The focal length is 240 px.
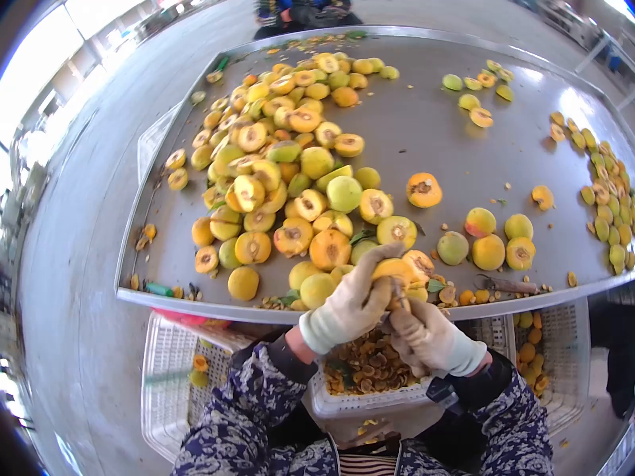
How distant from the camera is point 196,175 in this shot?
0.602 m

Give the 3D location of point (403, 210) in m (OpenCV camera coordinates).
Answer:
(0.170, -0.055, 0.461)

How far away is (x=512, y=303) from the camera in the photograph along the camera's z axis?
1.024 feet

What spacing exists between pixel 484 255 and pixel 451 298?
0.097 metres

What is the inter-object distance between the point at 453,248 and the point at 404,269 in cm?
16.3

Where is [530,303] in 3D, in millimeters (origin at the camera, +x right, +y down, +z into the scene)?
(404, 125, 321)

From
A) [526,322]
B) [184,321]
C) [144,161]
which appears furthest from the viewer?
[144,161]

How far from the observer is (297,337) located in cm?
29.0

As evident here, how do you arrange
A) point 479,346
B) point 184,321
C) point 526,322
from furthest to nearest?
point 526,322
point 184,321
point 479,346

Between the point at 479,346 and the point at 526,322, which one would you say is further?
the point at 526,322

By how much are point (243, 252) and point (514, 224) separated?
0.534m

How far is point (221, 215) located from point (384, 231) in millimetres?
311

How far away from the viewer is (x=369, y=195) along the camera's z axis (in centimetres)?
43.0

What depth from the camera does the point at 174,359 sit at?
0.683 meters

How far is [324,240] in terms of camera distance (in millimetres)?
410

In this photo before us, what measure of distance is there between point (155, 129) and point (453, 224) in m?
1.470

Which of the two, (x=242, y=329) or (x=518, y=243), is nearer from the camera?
(x=518, y=243)

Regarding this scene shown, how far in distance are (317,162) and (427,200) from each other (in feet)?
0.699

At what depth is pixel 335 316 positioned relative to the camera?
26.6cm

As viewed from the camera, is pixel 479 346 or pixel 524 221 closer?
pixel 479 346

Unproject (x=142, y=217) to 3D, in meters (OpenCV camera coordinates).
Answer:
(-0.515, -0.061, 0.578)

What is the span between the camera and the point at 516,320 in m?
0.625

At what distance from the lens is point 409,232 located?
0.394m
